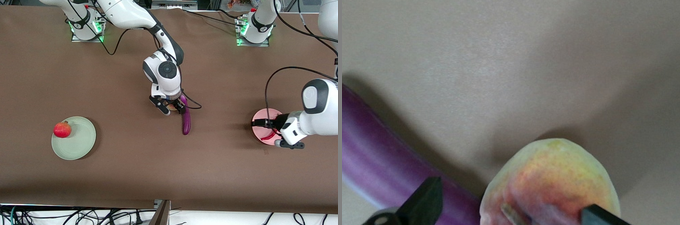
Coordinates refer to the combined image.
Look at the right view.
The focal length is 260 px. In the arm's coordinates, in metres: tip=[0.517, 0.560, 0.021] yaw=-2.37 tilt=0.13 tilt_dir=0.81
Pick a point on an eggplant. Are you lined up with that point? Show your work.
Eggplant: pixel (379, 163)
Going straight down, the gripper lands at: (520, 184)
Error right in the picture ≈ -0.091 m
Error up in the picture ≈ 0.013 m
Picture right, in the arm's axes = (cos(yaw), sin(yaw)) = (cos(-2.37), sin(-2.37)) = (-0.717, -0.697)
Picture up, in the arm's axes = (-sin(yaw), cos(yaw)) = (0.697, -0.717)
Move = error right * picture right + error up * picture up = -0.091 * (-0.717, -0.697) + 0.013 * (0.697, -0.717) = (0.074, 0.054) m
Target = tip + move = (0.517, 0.560) + (0.074, 0.054) = (0.591, 0.614) m
Distance to move = sqrt(0.074^2 + 0.054^2) = 0.092 m
Lined up (within 0.02 m)? 0.092 >= 0.02, so no
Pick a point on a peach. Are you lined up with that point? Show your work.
Peach: pixel (549, 192)
Going straight down, the gripper lands at: (520, 184)
Error right in the picture ≈ 0.020 m
Error up in the picture ≈ 0.007 m (measured parallel to the ground, though from here the point appears below the landing spot)
Picture right, in the arm's axes = (cos(yaw), sin(yaw)) = (cos(-2.37), sin(-2.37)) = (-0.717, -0.697)
Picture up, in the arm's axes = (-sin(yaw), cos(yaw)) = (0.697, -0.717)
Move = error right * picture right + error up * picture up = 0.020 * (-0.717, -0.697) + 0.007 * (0.697, -0.717) = (-0.009, -0.019) m
Target = tip + move = (0.517, 0.560) + (-0.009, -0.019) = (0.508, 0.541) m
Distance to move = sqrt((-0.009)^2 + (-0.019)^2) = 0.021 m
Lined up (within 0.02 m)? 0.021 >= 0.02, so no
